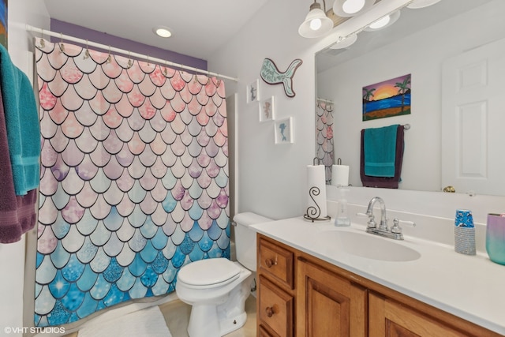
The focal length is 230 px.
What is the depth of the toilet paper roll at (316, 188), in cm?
134.1
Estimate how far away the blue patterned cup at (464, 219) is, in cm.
83.4
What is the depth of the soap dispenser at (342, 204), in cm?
123.6
